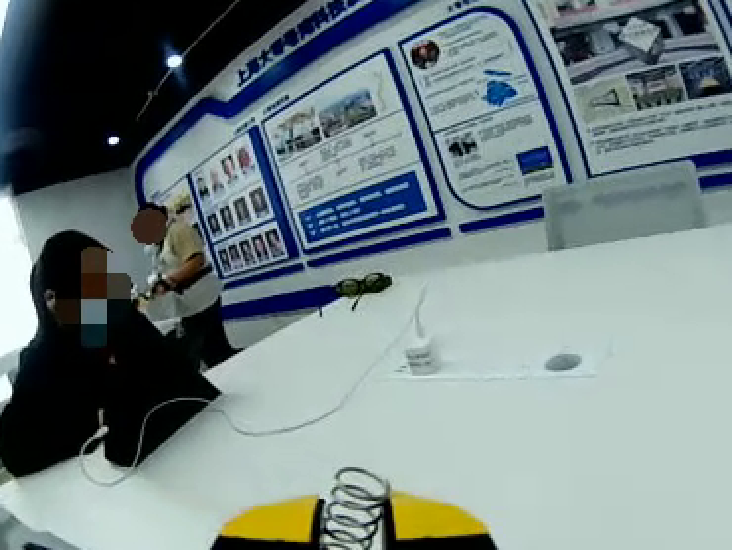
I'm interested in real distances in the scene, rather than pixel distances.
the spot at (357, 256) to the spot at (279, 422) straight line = 237.7 cm
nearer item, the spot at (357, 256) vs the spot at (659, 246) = the spot at (659, 246)
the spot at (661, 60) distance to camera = 138.8 cm
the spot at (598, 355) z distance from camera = 39.1 cm
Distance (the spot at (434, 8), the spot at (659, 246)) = 190.2 cm
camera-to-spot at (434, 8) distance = 194.9 cm
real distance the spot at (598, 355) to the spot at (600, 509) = 22.7 cm
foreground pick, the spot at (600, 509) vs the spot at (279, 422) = the spot at (600, 509)
